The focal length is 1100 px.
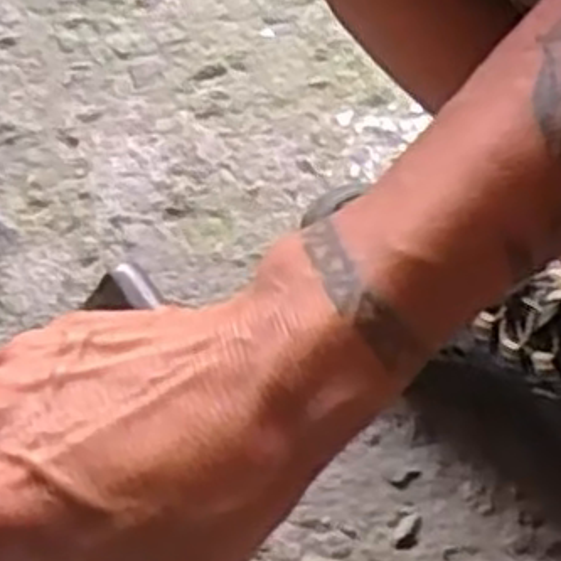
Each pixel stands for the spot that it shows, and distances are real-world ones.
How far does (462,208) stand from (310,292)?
0.142 ft

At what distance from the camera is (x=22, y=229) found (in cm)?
62.1

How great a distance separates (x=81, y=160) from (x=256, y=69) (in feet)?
0.404

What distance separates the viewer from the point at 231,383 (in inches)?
10.84

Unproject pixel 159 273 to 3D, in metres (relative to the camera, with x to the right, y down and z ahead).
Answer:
(-0.067, -0.004, 0.604)

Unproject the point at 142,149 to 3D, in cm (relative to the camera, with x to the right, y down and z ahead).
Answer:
(-8.2, -7.8, 64.0)

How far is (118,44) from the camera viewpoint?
2.215 ft

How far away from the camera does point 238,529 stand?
0.908 ft

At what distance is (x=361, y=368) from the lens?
0.270 metres

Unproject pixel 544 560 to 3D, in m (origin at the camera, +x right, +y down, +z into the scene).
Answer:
(0.125, 0.133, 0.544)

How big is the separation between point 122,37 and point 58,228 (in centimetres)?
13.8

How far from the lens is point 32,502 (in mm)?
267

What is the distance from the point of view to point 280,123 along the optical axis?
0.652 m

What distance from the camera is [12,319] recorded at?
591 millimetres

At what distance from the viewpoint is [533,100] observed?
267 millimetres

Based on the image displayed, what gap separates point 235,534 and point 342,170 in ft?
1.265

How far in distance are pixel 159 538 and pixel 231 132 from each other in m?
0.408
